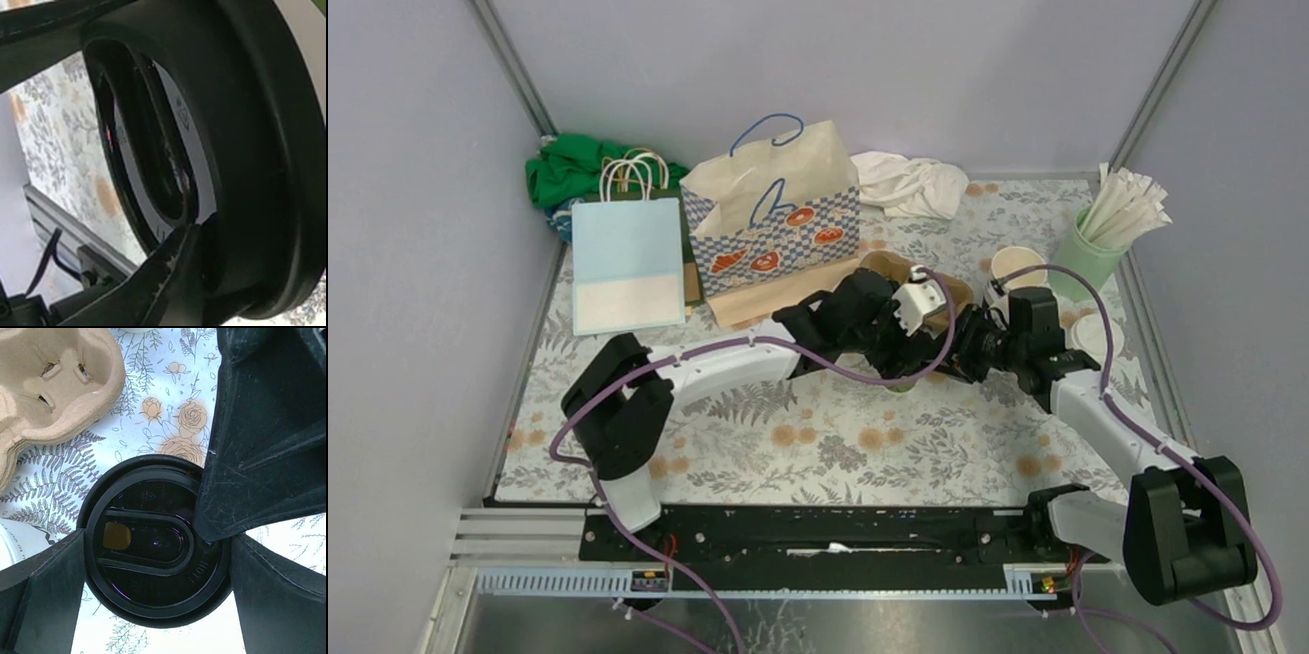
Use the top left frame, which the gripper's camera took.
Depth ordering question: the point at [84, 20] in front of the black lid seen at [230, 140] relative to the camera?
nope
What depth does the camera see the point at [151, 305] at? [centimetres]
9.7 cm
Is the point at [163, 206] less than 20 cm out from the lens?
yep
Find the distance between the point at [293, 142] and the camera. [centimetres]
12.1 cm
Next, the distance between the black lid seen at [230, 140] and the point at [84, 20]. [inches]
2.1 in
